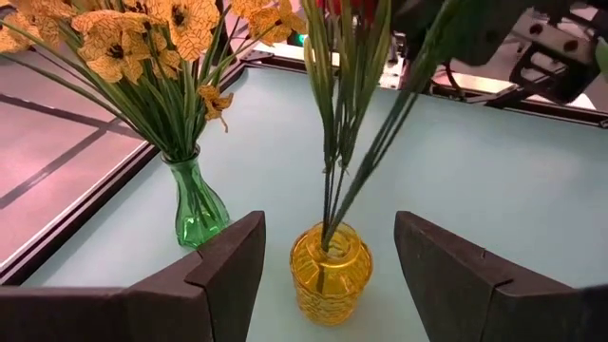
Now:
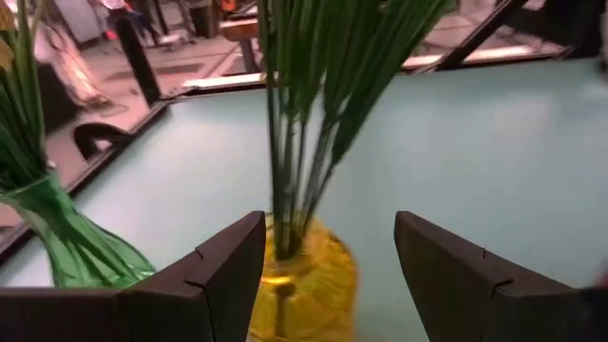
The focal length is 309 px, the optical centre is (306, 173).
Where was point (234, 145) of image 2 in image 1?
[295, 127]
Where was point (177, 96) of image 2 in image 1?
[253, 60]
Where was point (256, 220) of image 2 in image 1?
on the gripper
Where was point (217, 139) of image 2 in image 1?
[282, 115]
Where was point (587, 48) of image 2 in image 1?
out of view
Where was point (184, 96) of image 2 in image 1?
[260, 62]
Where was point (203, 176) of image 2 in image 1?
[267, 148]
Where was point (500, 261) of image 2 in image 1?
on the gripper
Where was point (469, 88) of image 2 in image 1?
[509, 132]
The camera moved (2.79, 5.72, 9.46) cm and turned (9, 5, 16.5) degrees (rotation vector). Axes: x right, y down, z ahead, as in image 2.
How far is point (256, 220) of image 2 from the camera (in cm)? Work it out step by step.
Match in image 1: it moves with the camera, so can't triangulate
Estimated depth ≈ 9.4 cm
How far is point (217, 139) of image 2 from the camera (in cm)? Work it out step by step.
Match in image 1: (282, 115)
Lens distortion: small
Corrected for the turn = (282, 115) rotated by (-9, -5, -16.5) degrees = (247, 176)
Shift in y = 176 - 139 = 37 px
Pixels from centre = 176 - 173 = 3 px
Depth = (focal length · move down - pixels from centre · move ahead) / shift = (309 · 5.72 - 3 · 9.46) / 37 = (1767.48 - 28.38) / 37 = 1739.1 / 37 = 47.0 cm
